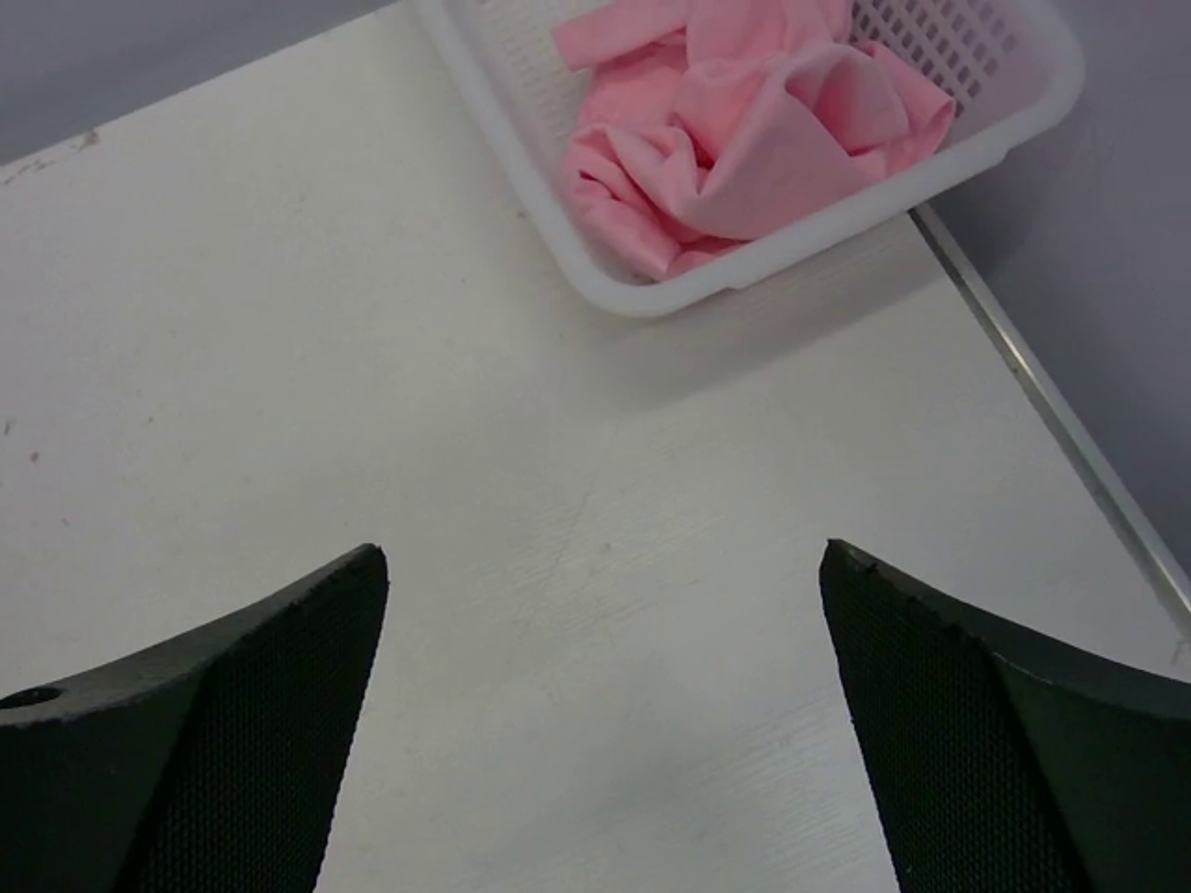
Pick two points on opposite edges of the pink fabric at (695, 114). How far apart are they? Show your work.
Actual size ≈ 14.5 cm
Opposite edges: (563, 176), (847, 45)
Size in the image = sqrt((847 - 563)^2 + (176 - 45)^2) = 313 px
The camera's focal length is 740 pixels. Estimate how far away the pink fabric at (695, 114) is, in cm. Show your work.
Distance = focal length * actual size / size in the image = 740 * 14.5 / 313 = 34.3 cm
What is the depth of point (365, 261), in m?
0.445
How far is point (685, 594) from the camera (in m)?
0.387
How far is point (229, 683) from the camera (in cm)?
8.9
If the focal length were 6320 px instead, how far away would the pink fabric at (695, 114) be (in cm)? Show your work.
Distance = focal length * actual size / size in the image = 6320 * 14.5 / 313 = 292.8 cm
